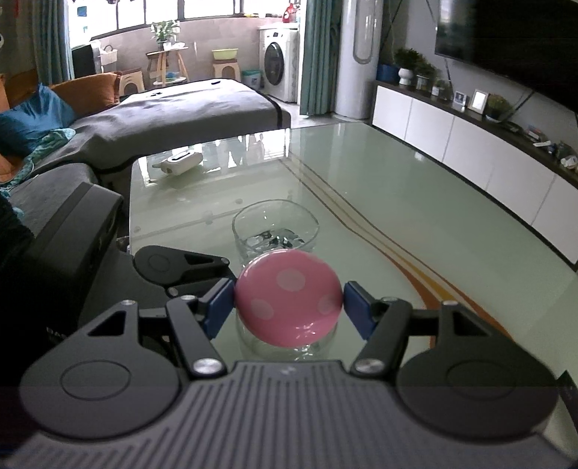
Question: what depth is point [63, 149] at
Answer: 71.9 cm.

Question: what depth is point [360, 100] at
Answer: 199.4 cm.

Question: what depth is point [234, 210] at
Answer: 43.4 cm.

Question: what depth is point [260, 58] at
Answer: 263.8 cm.

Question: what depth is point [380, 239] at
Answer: 39.4 cm.

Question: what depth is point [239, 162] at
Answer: 56.7 cm.

